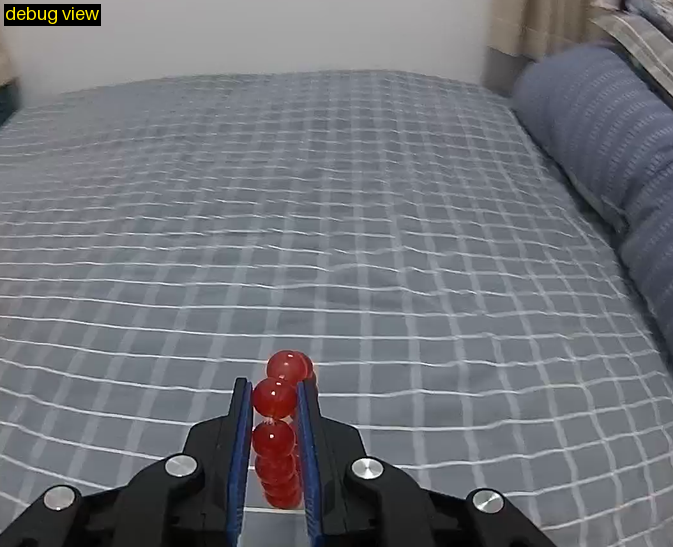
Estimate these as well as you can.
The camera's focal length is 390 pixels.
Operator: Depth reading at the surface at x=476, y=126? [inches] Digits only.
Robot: 31.8
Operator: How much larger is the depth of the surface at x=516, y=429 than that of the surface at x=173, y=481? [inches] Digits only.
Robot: 10.1
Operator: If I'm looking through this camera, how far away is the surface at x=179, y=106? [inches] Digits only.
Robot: 32.4
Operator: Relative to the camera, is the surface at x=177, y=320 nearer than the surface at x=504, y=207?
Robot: Yep
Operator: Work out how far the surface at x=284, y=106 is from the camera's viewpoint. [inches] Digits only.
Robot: 32.6
